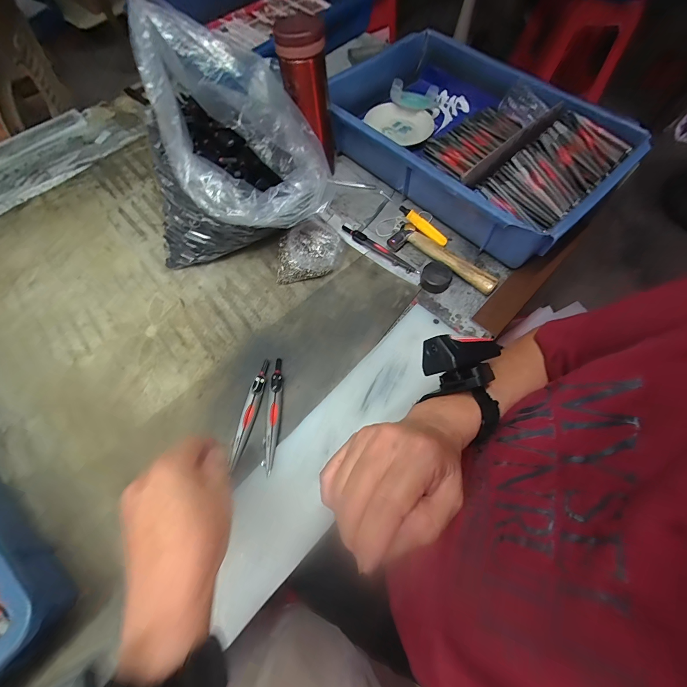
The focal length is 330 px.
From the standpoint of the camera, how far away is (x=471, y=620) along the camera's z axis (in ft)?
0.697

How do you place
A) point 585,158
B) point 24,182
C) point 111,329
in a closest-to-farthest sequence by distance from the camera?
point 111,329, point 585,158, point 24,182

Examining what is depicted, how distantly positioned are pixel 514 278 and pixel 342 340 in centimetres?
25.5

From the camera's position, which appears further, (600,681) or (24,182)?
(24,182)

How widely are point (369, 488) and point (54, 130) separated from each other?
80.8 cm

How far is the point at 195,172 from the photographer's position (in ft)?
1.180

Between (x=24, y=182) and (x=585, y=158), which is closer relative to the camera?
(x=585, y=158)

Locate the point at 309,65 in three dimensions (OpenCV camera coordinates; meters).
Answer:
(-0.043, -0.350, 0.413)

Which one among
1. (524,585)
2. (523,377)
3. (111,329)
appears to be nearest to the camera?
(524,585)

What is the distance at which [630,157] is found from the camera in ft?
1.507

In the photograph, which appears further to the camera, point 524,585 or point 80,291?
point 80,291

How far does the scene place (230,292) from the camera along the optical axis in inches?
17.79

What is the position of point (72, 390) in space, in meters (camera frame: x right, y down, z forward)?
(-0.320, 0.055, 0.388)

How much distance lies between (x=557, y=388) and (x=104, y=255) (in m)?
0.583

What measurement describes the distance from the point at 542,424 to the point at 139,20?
18.25 inches

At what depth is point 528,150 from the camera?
0.465m

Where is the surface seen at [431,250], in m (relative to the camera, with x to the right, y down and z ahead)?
(0.125, -0.130, 0.461)

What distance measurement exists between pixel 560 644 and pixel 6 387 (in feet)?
1.852

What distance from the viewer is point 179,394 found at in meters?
0.392

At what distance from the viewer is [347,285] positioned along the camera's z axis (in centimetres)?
45.6

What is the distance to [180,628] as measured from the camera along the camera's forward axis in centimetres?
16.2

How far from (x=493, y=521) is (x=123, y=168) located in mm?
712

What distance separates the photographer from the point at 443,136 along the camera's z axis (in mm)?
552
